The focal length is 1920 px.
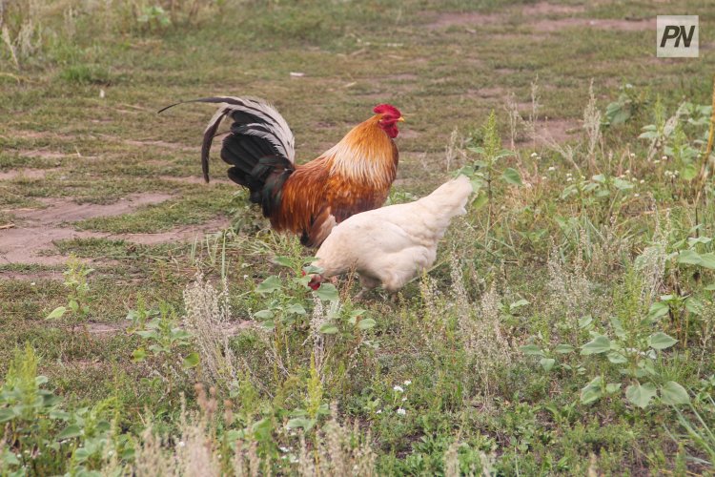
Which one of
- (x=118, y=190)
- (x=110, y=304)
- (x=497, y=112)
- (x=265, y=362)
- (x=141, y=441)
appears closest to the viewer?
(x=141, y=441)

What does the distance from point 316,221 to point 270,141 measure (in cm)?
56

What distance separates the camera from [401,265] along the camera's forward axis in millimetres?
9992

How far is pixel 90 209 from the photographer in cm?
1358

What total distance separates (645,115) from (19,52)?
7407 mm

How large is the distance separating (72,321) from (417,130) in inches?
325

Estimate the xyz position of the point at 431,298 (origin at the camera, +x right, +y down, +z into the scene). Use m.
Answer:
(0.35, 0.28, 9.10)

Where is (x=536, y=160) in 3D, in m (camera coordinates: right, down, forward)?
(1.22, -0.53, 13.09)

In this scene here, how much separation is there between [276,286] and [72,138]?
872 cm

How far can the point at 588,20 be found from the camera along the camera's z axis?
26.4 meters

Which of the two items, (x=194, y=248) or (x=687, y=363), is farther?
(x=194, y=248)

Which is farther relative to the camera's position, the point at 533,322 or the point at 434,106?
the point at 434,106

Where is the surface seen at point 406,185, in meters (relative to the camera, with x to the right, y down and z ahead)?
(0.37, -0.40, 14.33)

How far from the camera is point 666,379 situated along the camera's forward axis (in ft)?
25.3

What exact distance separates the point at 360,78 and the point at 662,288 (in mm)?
12154

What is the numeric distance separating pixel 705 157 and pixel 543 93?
8.62 metres

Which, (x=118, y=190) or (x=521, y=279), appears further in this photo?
(x=118, y=190)

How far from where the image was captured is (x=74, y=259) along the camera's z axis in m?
8.95

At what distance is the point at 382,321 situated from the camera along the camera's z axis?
9656 mm

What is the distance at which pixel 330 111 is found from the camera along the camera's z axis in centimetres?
1842

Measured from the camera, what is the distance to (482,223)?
11969 mm

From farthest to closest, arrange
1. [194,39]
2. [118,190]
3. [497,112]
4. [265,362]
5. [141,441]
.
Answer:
[194,39]
[497,112]
[118,190]
[265,362]
[141,441]

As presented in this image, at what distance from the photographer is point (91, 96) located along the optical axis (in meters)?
19.1
